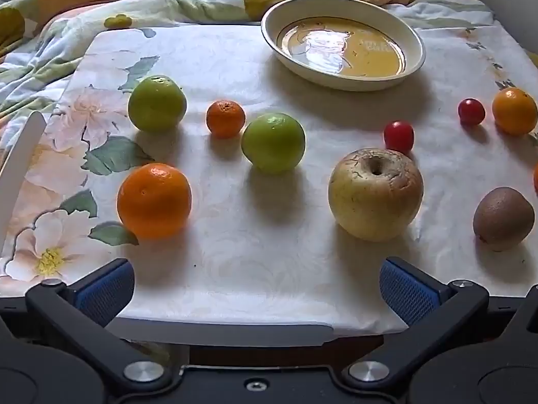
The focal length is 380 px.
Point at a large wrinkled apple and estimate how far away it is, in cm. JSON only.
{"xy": [374, 187], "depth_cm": 24.8}
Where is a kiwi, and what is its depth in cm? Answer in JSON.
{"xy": [505, 218], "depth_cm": 25.9}
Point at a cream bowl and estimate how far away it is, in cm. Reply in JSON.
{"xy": [289, 12], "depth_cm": 46.8}
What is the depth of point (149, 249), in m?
0.28
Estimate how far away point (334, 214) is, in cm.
27.1
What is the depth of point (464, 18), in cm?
88.2
